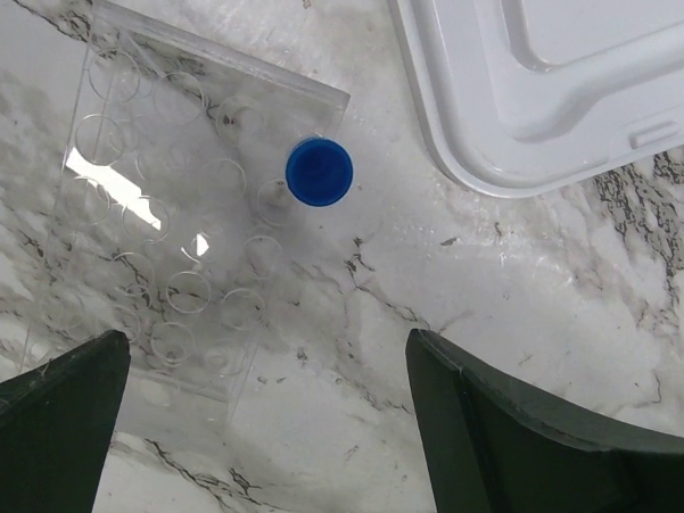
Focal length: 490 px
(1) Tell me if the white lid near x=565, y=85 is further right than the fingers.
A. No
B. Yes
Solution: B
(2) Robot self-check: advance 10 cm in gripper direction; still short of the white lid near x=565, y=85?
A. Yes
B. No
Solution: B
